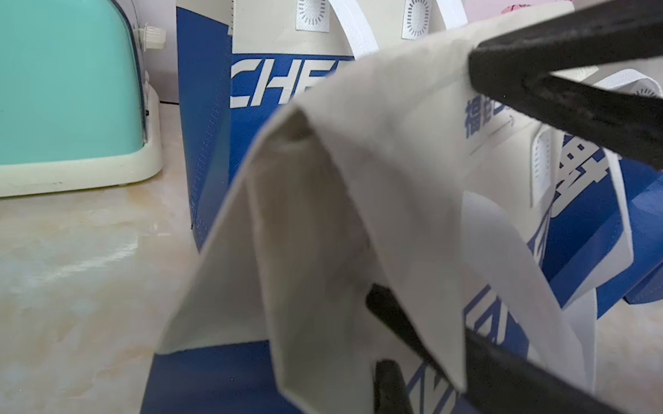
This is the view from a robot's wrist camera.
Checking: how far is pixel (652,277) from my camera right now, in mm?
386 millimeters
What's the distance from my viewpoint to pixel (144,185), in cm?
41.8 centimeters
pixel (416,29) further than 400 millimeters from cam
No
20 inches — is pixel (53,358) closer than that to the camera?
Yes
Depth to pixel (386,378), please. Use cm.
8.8 centimeters
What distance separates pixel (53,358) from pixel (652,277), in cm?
53.1 centimeters
